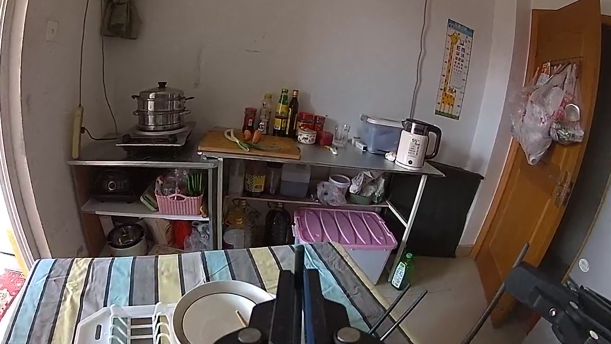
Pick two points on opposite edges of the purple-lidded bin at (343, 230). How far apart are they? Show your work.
Actual size ≈ 56.3 cm
Edge pixels: (298, 208), (388, 256)
Size in the image = √((388 − 298)² + (256 − 208)²) = 102 px
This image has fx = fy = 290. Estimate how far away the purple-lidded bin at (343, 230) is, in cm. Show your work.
Distance = focal length × actual size / size in the image = 290 × 56.3 / 102 = 160.1 cm
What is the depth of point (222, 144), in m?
1.194
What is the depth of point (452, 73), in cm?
155.5
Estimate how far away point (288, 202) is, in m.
1.583
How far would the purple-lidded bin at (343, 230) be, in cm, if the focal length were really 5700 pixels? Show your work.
Distance = focal length × actual size / size in the image = 5700 × 56.3 / 102 = 3146.2 cm
